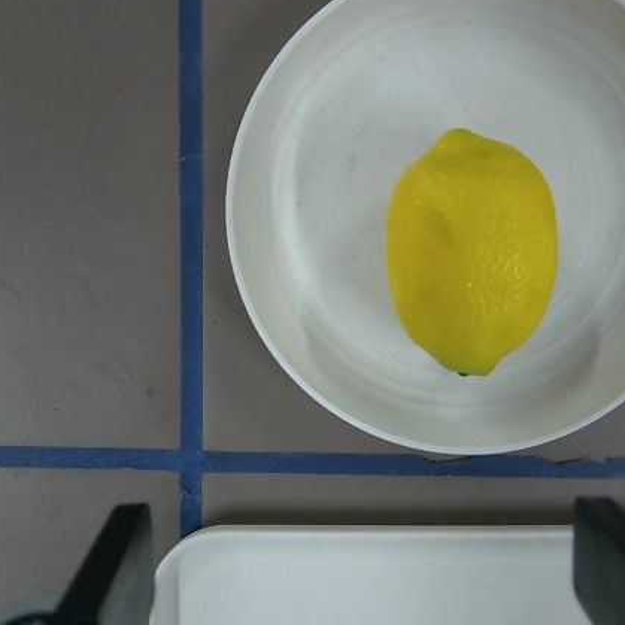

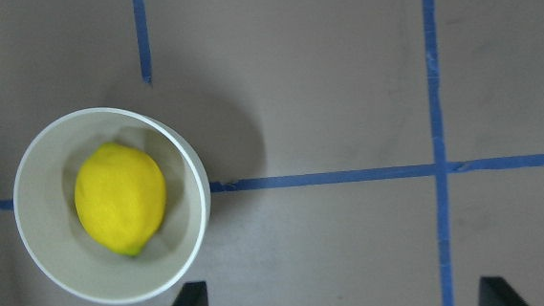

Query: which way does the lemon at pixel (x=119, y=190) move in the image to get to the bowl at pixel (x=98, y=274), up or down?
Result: down
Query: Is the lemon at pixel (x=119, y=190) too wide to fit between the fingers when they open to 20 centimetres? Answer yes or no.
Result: no
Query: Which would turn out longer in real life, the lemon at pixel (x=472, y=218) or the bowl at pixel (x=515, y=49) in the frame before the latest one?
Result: bowl
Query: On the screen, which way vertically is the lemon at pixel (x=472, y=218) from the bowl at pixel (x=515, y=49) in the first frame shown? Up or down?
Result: down
